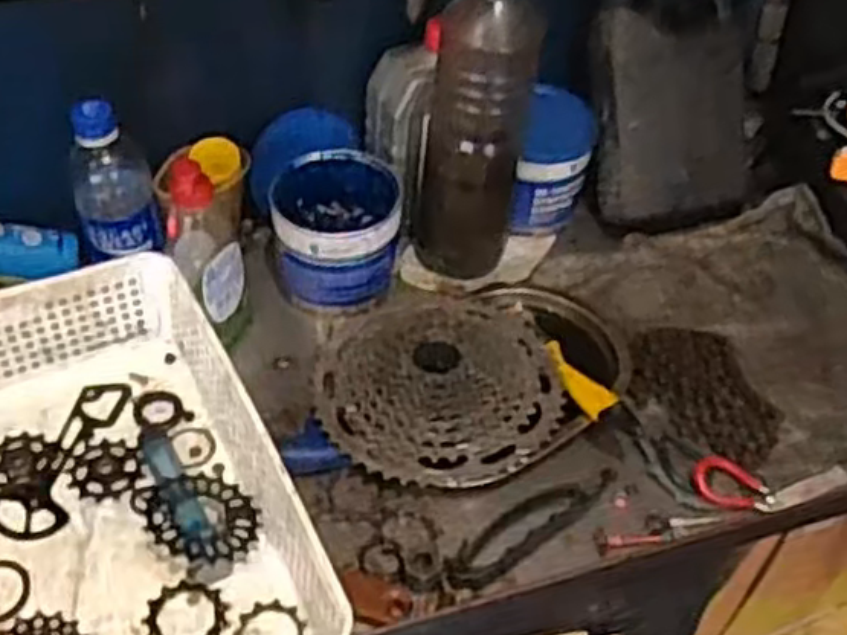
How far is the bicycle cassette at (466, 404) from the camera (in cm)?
75.3
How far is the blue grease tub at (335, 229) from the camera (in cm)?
83.1
